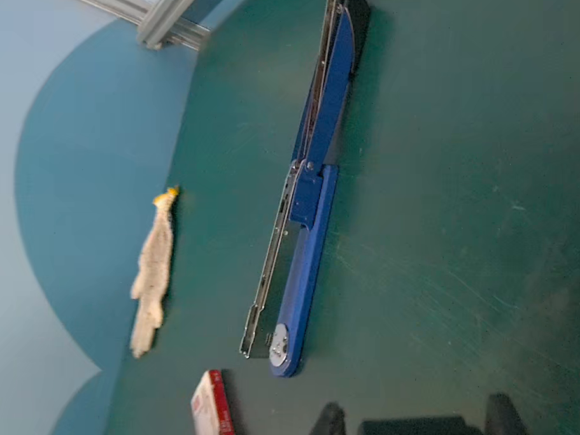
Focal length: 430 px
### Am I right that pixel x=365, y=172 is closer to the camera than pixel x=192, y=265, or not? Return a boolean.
True

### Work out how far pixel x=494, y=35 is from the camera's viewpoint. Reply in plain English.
The distance between the camera and pixel x=494, y=35 comes out to 21.9 cm.

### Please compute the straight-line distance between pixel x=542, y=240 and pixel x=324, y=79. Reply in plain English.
Measured in 3D, the distance from pixel x=542, y=240 to pixel x=324, y=79 is 21.2 cm.

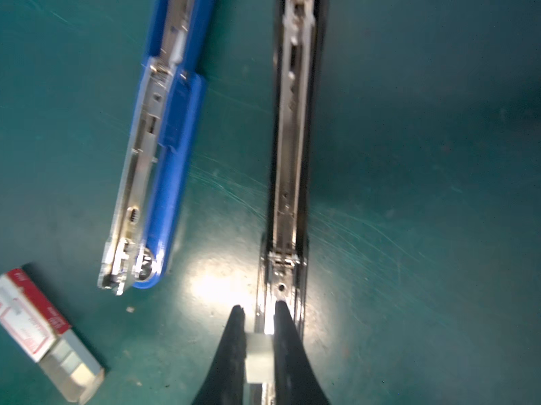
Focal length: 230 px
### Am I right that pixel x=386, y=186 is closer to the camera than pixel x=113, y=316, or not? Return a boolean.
True

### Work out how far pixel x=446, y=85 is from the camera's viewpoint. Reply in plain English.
The distance between the camera and pixel x=446, y=85 comes out to 13.4 cm.

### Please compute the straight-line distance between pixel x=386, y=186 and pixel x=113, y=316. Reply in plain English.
Measured in 3D, the distance from pixel x=386, y=186 to pixel x=113, y=316 is 23.1 cm.

